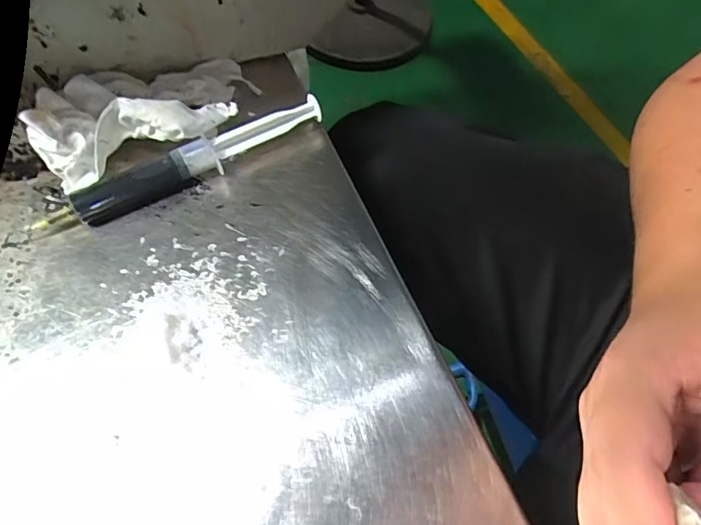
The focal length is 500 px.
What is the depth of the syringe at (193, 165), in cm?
27.1
